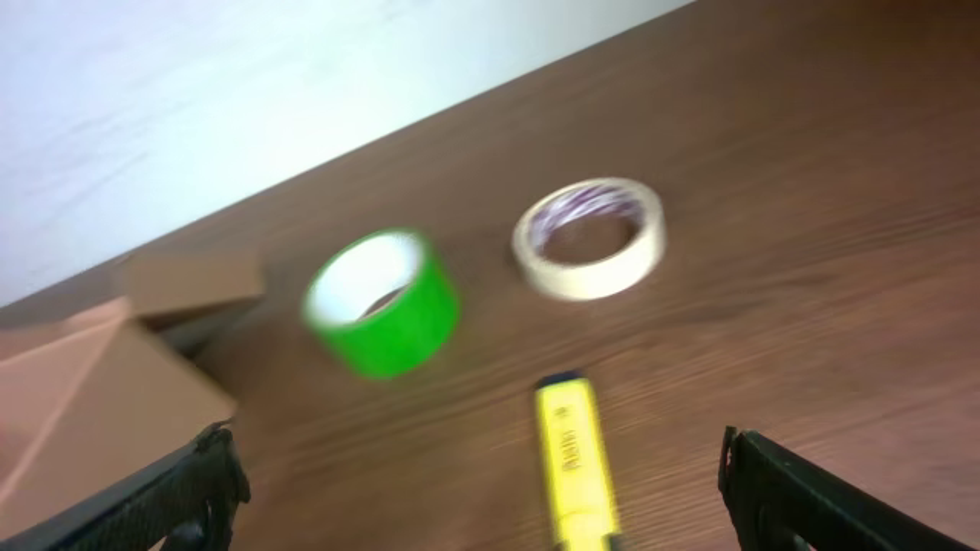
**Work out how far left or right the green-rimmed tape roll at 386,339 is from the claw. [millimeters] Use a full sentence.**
The lateral move that lines the hand up with the green-rimmed tape roll at 386,339 is 60 mm to the left.

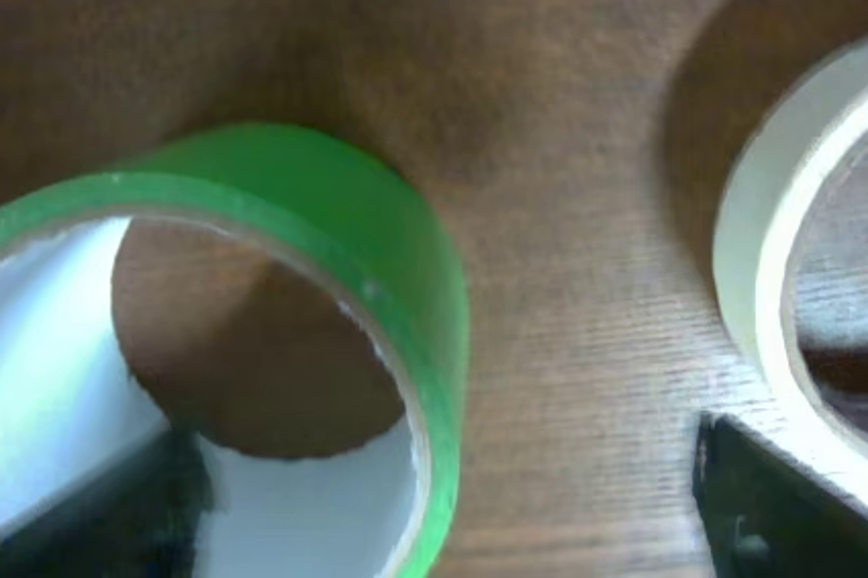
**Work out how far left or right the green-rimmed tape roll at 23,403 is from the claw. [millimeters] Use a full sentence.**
The lateral move that lines the hand up with the green-rimmed tape roll at 23,403 is 79 mm to the left.

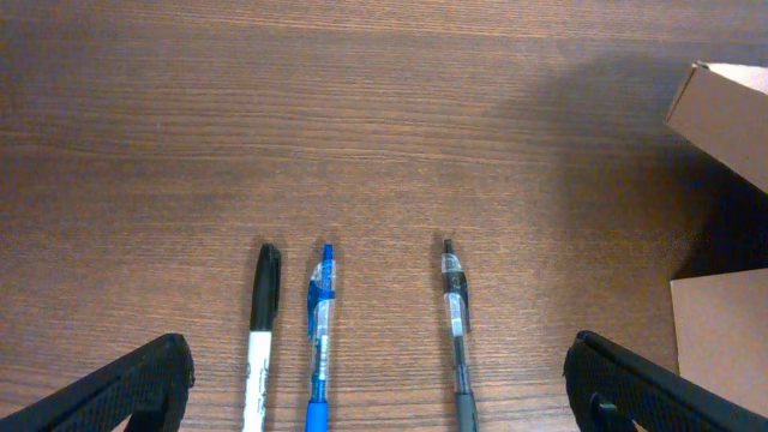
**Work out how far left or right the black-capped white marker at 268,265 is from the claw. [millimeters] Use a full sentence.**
The lateral move that lines the hand up with the black-capped white marker at 268,265 is 68 mm to the left.

